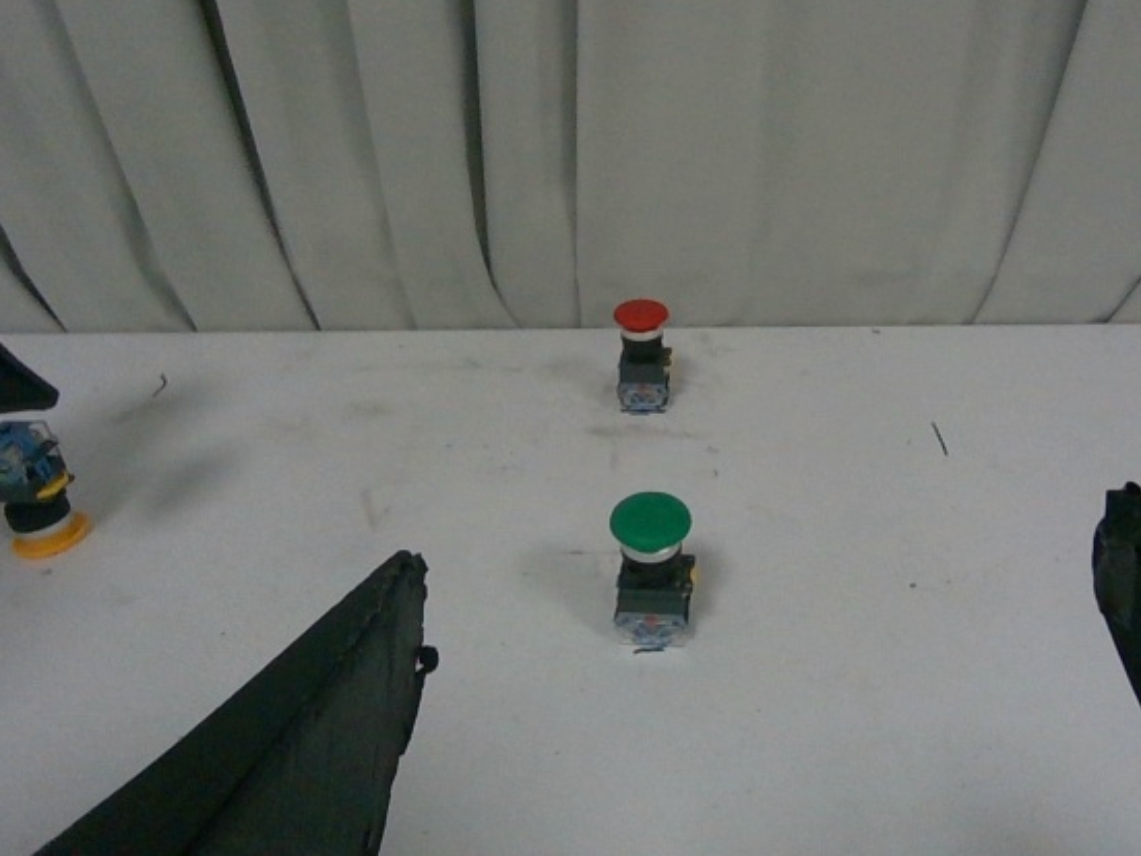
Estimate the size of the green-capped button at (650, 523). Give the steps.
Actual size ≈ 3.8 cm
Edge pixels: (610, 523), (691, 523)
Size in pixels = 691 − 610 = 81 px
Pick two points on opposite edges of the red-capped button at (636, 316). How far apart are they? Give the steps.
Actual size ≈ 3.7 cm
Edge pixels: (614, 316), (668, 316)
Size in pixels = 668 − 614 = 54 px
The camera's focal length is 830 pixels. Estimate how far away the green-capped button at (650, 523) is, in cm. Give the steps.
Distance from the camera = focal length × actual size / size in pixels = 830 × 3.8 / 81 = 38.9 cm
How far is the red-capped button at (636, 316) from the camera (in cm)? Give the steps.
Distance from the camera = focal length × actual size / size in pixels = 830 × 3.7 / 54 = 56.9 cm
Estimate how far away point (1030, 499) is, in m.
0.51
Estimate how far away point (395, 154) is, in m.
0.60
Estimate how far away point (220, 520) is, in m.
0.51
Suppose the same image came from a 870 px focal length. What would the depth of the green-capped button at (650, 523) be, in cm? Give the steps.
Distance from the camera = focal length × actual size / size in pixels = 870 × 3.8 / 81 = 40.8 cm
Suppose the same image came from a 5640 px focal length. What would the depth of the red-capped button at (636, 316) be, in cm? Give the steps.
Distance from the camera = focal length × actual size / size in pixels = 5640 × 3.7 / 54 = 386.4 cm
